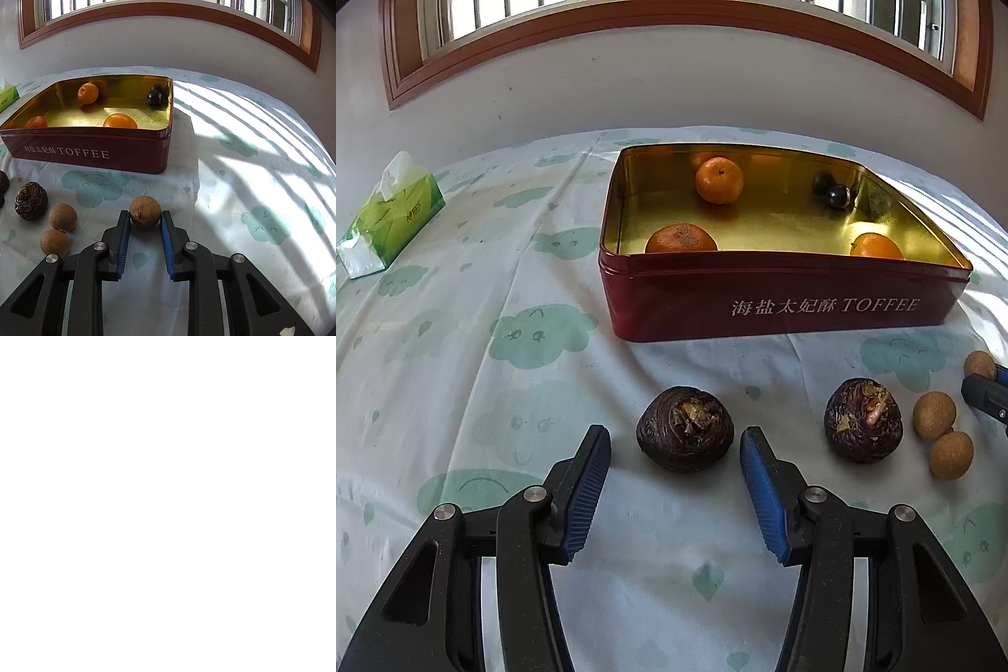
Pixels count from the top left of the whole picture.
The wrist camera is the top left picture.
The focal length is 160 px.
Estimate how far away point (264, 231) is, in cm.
11.5
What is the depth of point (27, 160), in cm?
17.5
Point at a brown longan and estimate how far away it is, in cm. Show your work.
Pixel: (145, 211)
Edges: (133, 200), (156, 223)
Span in the image = √((156 − 133)² + (223 − 200)²) = 33 px
Real span ≈ 2.5 cm
Depth = focal length × real span / span in the image = 160 × 2.5 / 33 = 12.1 cm
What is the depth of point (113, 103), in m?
0.27
